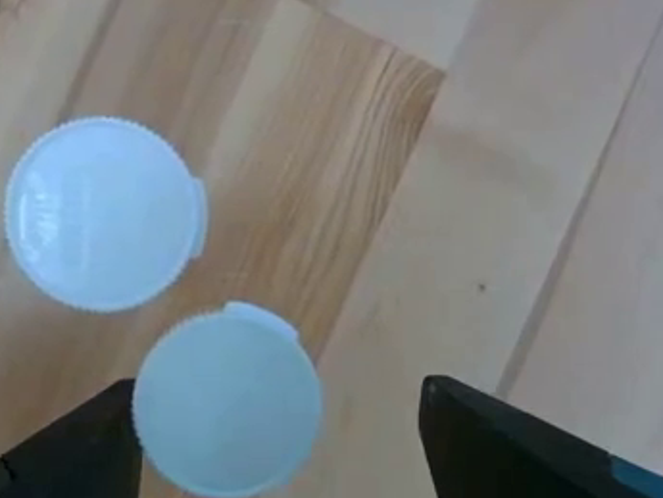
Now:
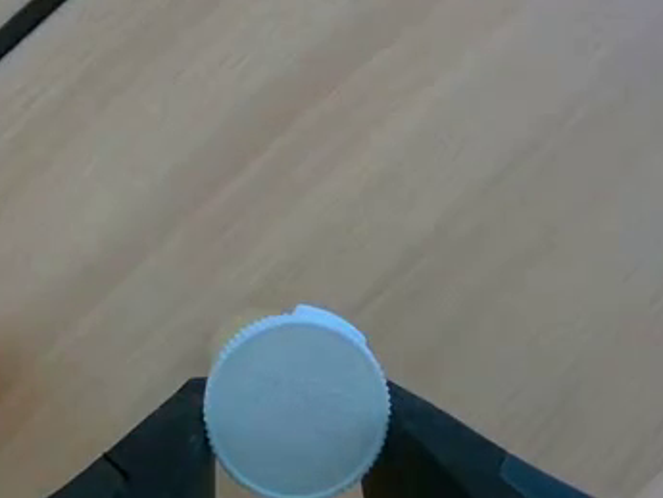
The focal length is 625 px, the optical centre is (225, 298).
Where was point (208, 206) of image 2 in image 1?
out of view
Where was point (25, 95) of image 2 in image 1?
out of view
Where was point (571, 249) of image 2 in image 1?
out of view
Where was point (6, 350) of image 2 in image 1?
out of view
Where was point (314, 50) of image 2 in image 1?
out of view
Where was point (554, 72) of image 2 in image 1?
out of view
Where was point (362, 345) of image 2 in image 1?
moved
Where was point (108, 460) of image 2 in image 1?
on the gripper
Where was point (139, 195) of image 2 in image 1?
out of view
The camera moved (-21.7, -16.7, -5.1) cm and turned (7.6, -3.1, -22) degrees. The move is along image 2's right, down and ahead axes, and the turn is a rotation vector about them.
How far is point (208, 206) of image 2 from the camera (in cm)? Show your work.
In image 1: out of view, so can't triangulate
Depth ≈ 16.1 cm
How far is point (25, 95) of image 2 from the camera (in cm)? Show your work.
In image 1: out of view, so can't triangulate
Depth ≈ 16.2 cm
